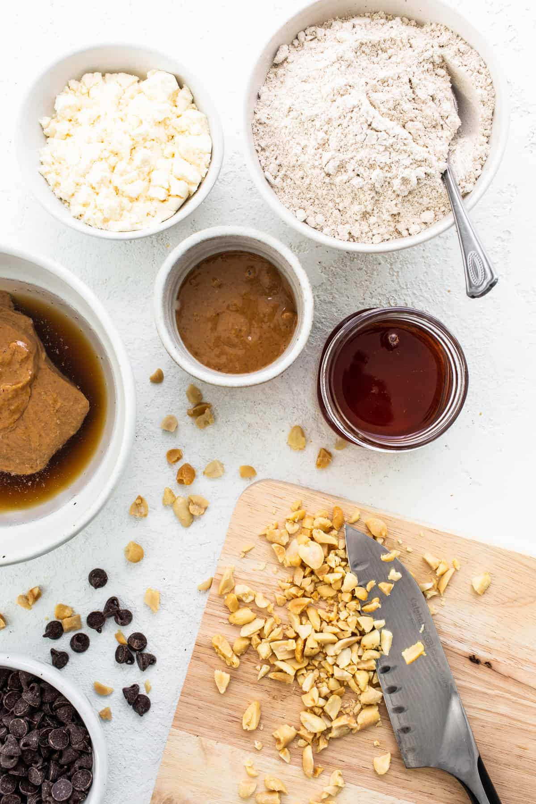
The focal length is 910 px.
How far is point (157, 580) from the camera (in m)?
0.510
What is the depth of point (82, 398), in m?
0.472
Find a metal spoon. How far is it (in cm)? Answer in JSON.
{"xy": [467, 236], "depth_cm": 43.2}
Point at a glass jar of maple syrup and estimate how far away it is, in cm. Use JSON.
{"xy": [391, 379], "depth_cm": 48.9}
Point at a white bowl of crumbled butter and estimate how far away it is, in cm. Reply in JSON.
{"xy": [119, 141], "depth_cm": 46.2}
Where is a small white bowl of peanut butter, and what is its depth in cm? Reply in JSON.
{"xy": [233, 306], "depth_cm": 48.1}
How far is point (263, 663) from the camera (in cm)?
48.5
